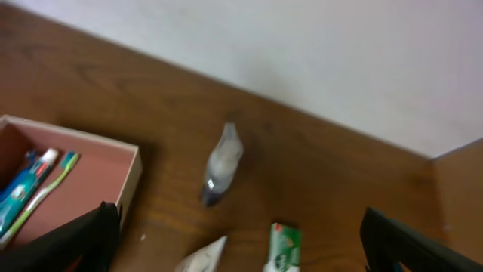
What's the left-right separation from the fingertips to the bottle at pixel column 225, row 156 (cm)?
Left by 2.0 centimeters

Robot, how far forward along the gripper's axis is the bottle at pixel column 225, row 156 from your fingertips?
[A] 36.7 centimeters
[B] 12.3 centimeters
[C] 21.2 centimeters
C

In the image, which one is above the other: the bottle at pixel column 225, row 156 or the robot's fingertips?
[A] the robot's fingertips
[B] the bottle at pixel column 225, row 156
B

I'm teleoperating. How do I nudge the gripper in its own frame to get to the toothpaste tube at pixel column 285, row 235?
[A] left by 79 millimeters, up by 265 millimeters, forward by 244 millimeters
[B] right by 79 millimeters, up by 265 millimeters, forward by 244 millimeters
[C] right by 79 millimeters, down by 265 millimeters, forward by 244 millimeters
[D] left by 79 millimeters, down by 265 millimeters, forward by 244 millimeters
C

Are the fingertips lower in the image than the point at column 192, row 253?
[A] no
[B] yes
A

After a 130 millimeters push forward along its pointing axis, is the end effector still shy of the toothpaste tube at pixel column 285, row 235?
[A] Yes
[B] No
A

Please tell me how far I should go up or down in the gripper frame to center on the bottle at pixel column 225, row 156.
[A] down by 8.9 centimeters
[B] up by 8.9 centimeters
A

